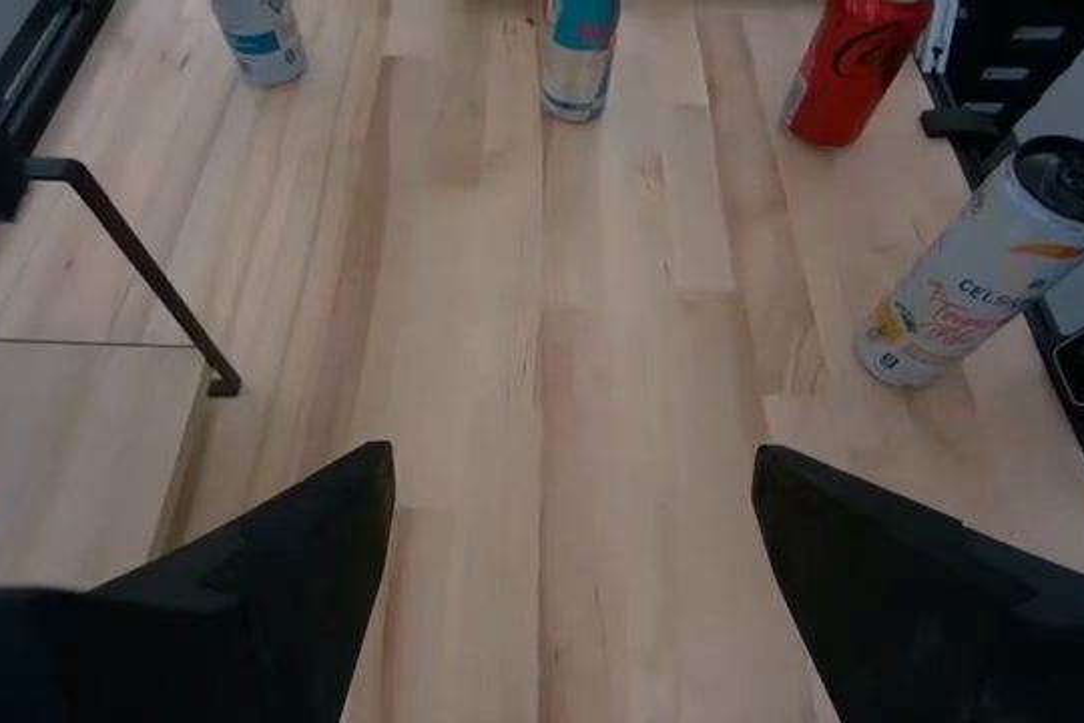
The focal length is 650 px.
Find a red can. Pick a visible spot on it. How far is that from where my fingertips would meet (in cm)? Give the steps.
Where the fingertips would meet: at (592, 481), depth ≈ 11.0 cm
Red can: at (870, 31), depth ≈ 43.8 cm
Ahead = object depth − fingertip depth = 43.8 − 11.0 = 32.8 cm
Right of the fingertips ≈ 22.0 cm
Down from the fingertips ≈ -24.8 cm
Distance = √(ahead² + right² + down²) = √(32.8² + 22.0² + (-24.8)²) = 46.6 cm
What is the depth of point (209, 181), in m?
0.479
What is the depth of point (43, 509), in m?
0.312
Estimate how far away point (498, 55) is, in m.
0.563
